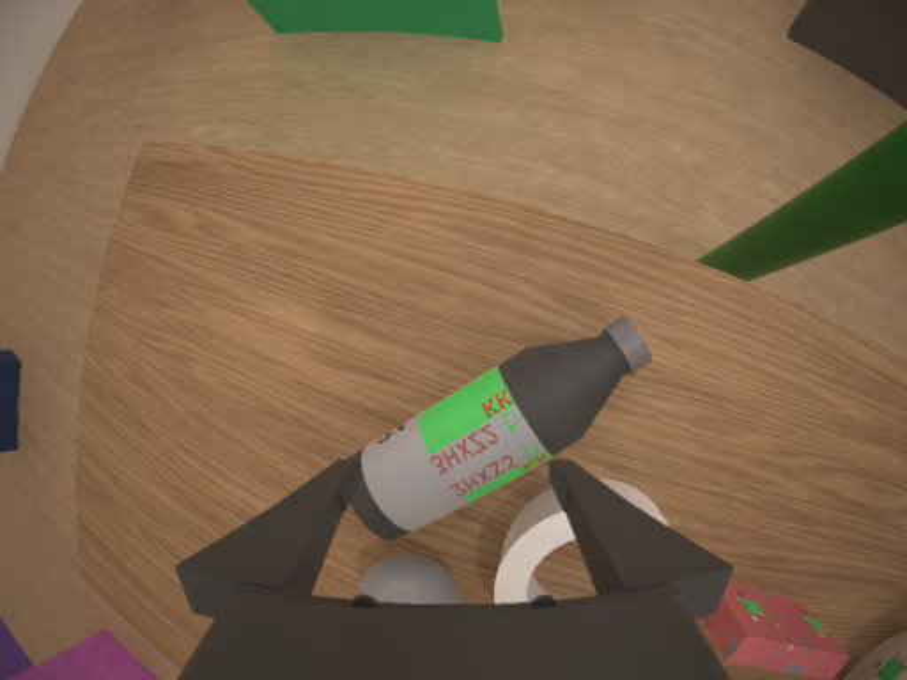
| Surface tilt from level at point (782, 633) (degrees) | 90 |
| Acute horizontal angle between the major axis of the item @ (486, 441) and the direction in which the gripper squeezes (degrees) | 32 |
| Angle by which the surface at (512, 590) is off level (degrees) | 0 |
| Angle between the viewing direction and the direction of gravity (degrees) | 12 |
